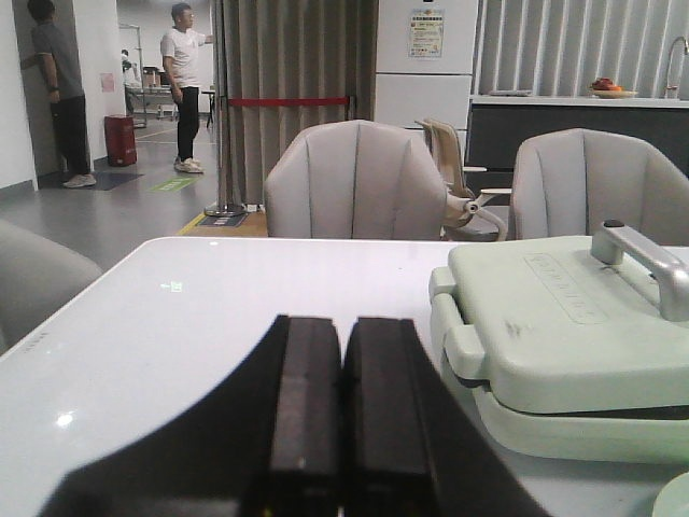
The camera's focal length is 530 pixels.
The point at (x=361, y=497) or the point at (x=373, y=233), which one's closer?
The point at (x=361, y=497).

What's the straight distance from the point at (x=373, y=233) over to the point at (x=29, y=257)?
Approx. 0.936 metres.

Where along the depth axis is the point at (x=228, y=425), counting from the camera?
Approx. 0.075 metres.

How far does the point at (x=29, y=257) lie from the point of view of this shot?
Approx. 0.709 metres.

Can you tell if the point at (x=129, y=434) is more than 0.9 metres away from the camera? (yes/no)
No.

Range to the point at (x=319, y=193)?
Approx. 1.477 metres.

